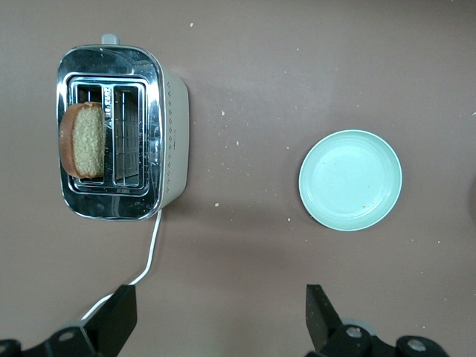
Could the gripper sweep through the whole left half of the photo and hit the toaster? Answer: yes
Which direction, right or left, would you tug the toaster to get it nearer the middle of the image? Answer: right
